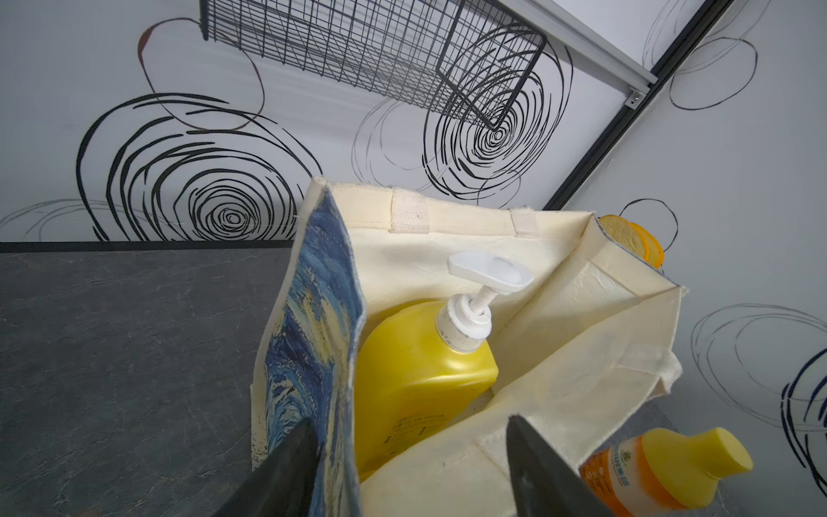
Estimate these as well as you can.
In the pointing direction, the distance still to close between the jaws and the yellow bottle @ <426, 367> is 8.4 cm.
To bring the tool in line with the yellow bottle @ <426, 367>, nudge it right.
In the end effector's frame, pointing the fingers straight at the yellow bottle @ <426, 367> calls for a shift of 1.1 cm to the right and 6.2 cm down.
